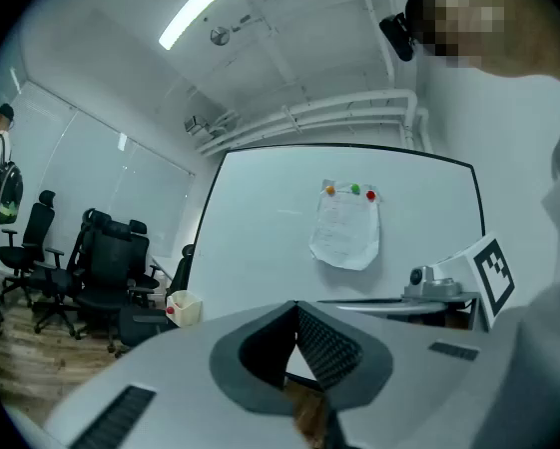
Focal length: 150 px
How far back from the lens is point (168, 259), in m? About 2.19 m from the camera.
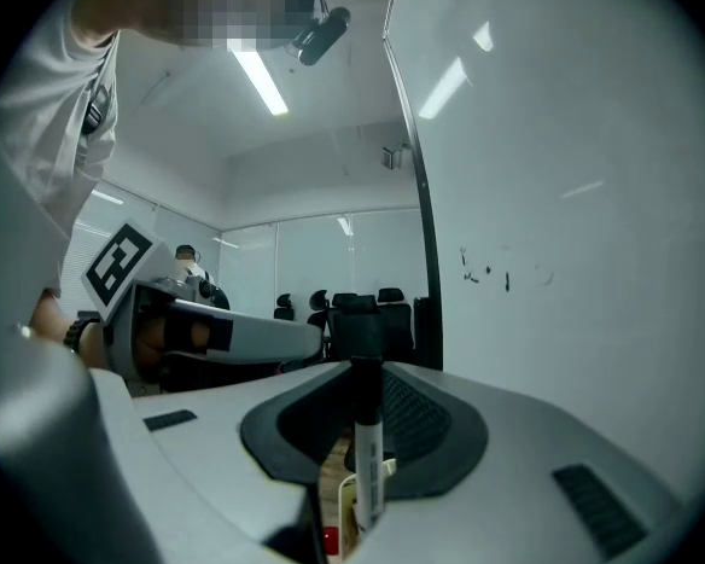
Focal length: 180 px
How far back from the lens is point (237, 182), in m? About 2.71 m from the camera.
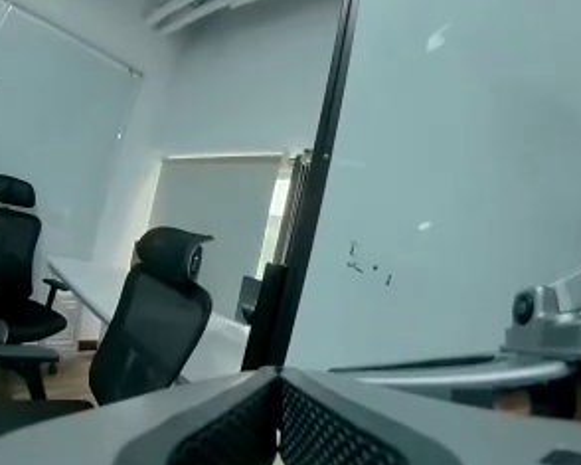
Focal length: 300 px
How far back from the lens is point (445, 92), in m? About 0.26 m from the camera.
